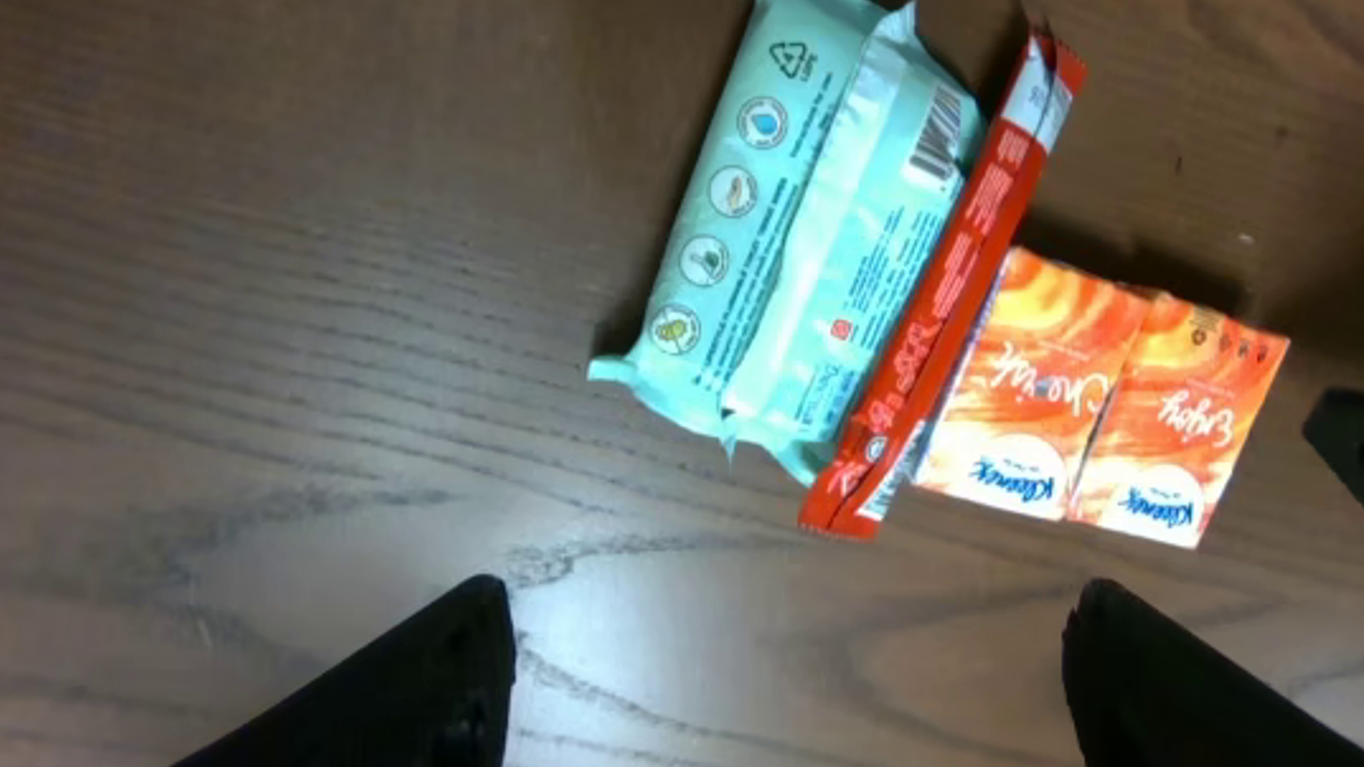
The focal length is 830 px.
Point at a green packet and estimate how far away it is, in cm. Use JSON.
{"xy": [905, 135], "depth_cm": 21.4}
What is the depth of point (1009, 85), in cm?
22.5
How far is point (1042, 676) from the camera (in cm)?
30.0
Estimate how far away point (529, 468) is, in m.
0.24
